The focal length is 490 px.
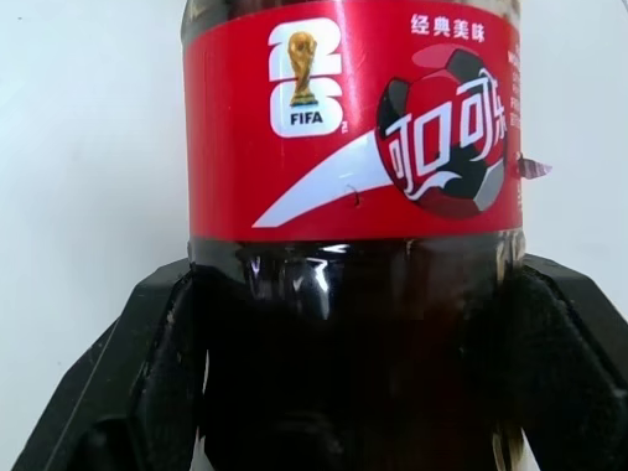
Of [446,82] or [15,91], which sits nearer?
[446,82]

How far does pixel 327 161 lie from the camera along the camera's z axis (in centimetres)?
6.9

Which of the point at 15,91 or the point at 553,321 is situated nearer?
the point at 553,321

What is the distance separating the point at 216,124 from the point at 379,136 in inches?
1.03

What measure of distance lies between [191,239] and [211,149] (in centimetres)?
1.8

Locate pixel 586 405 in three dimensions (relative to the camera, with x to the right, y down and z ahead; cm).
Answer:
(3.6, 2.3, 6.6)

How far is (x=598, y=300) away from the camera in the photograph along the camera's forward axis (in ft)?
0.23

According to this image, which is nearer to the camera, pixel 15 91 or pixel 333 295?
pixel 333 295

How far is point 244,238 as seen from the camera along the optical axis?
74mm

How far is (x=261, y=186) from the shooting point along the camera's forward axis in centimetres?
7.2

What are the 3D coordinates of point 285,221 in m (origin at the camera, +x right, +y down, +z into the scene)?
(-0.004, -0.002, 0.071)

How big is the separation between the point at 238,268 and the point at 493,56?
0.05 metres

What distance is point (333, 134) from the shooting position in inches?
2.71

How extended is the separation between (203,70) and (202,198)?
0.02 m

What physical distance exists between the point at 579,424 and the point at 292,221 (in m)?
0.05

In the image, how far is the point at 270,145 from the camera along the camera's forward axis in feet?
0.23

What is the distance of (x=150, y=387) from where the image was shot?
63mm

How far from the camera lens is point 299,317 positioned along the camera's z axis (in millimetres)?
72

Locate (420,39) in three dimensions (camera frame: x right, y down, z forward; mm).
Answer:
(16, -29, 72)

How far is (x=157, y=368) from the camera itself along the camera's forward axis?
0.07 metres
